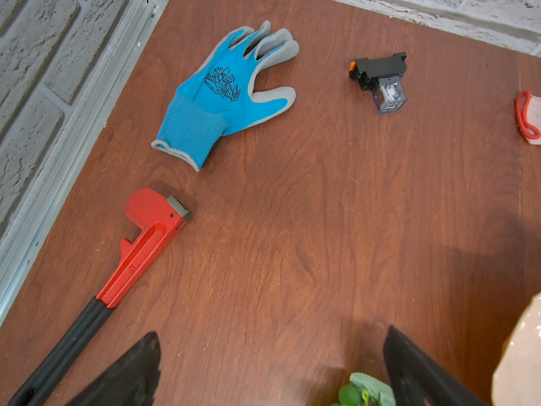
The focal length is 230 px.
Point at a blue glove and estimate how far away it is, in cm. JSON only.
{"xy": [214, 107], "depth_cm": 28.3}
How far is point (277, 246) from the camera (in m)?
0.256
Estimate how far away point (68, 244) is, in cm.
24.8
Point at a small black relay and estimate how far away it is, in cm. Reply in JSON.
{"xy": [377, 75], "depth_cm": 29.7}
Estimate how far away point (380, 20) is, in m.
0.354
